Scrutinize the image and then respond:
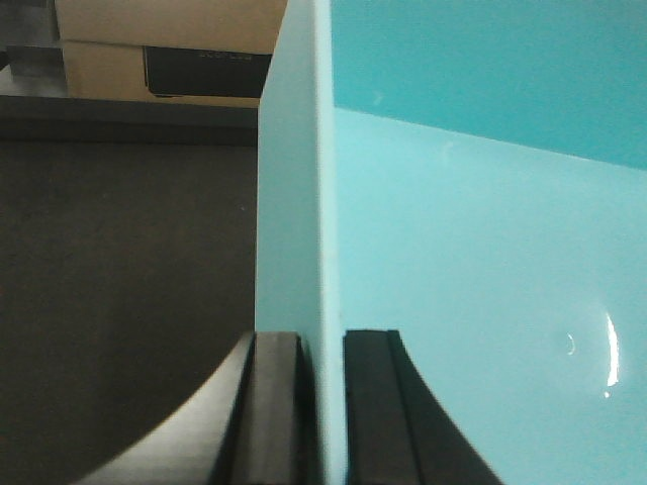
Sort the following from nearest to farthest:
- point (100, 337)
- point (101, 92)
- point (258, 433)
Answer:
point (258, 433) < point (100, 337) < point (101, 92)

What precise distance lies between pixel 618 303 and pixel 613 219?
0.152 ft

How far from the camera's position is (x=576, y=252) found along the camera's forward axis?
0.851 ft

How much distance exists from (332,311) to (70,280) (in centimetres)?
61.6

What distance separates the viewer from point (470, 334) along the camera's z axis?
8.87 inches

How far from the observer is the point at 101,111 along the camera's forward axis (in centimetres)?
87.2

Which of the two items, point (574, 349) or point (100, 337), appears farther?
point (100, 337)

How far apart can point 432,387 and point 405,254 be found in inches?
2.29

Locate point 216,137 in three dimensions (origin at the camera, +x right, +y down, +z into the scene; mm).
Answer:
(-176, -155, 935)

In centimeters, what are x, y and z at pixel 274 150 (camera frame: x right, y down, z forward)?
(-1.4, -2.7, 18.8)

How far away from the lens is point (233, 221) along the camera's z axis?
740mm

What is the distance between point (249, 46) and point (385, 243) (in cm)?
73.8

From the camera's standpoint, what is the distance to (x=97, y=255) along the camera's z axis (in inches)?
26.30

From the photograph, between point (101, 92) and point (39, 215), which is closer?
point (39, 215)

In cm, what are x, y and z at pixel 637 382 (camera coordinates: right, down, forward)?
(16.2, 8.0, 25.0)

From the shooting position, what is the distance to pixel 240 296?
663mm

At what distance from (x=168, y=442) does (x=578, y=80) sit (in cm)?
25.0

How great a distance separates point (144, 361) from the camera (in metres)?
0.575

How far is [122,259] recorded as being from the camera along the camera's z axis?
666mm

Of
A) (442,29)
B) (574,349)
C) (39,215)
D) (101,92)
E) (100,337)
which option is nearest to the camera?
(442,29)

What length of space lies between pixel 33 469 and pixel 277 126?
49.0 centimetres

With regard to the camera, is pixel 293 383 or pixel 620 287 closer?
pixel 293 383

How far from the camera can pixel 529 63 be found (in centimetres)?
23.4
